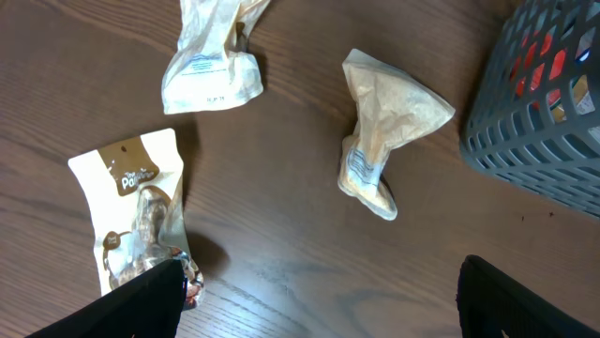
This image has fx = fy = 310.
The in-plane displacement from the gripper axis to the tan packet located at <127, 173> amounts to 21.7 centimetres left and 9.8 centimetres down.
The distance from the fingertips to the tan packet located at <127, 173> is 35.6 centimetres.
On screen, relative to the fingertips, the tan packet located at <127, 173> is higher.
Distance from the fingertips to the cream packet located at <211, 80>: 31.9 centimetres.
